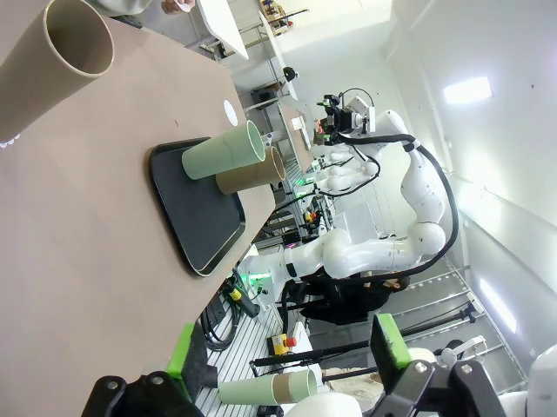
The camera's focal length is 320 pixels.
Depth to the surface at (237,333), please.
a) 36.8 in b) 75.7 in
a) 36.8 in

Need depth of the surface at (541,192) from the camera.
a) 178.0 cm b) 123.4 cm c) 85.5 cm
a) 178.0 cm

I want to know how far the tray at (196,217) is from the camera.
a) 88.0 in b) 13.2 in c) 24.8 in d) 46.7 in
c) 24.8 in

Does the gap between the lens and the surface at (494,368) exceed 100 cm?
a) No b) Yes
b) Yes

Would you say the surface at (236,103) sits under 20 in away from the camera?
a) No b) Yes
a) No

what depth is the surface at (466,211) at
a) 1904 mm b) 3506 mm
b) 3506 mm

